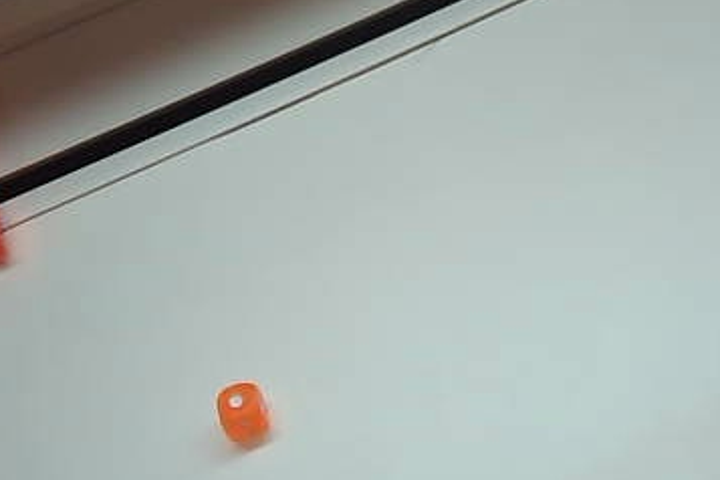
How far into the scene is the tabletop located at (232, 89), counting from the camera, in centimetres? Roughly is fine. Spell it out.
Thirty-five centimetres
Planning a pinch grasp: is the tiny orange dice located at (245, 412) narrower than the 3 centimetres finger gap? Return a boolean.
True
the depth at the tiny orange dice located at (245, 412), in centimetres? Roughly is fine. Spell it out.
Twenty-five centimetres
